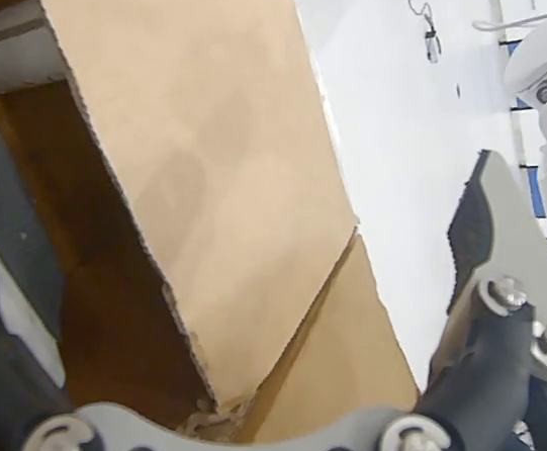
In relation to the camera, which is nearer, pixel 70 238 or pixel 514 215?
pixel 514 215

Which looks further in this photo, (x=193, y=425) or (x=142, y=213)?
(x=193, y=425)

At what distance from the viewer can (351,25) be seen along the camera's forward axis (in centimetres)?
222.2

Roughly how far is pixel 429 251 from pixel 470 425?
3.308m

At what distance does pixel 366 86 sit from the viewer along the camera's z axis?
238.0cm

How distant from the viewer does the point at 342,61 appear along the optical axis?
2.127 m

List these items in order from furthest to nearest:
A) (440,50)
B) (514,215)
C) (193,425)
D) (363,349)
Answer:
1. (440,50)
2. (363,349)
3. (193,425)
4. (514,215)

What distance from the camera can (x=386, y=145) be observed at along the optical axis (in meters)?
2.626

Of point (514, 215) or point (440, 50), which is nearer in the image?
point (514, 215)

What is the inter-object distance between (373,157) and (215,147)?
2.401m

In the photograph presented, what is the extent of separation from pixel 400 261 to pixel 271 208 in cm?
270.6

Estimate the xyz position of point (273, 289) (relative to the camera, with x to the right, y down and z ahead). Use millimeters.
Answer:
(0, 23, 191)

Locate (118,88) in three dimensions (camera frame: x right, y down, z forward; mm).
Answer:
(-41, -36, 122)

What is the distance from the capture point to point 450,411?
0.073 meters

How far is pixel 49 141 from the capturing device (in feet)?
0.848

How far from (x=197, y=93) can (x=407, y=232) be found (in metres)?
2.882

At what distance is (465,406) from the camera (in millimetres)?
74

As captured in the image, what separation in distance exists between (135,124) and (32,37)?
9.1 centimetres

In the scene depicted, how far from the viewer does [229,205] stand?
0.545 feet

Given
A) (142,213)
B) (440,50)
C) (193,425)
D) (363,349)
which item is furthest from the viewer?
(440,50)

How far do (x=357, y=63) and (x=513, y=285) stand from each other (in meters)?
2.372

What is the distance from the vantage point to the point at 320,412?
20.0 centimetres

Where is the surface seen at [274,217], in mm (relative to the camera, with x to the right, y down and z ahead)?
(1, -3, 191)
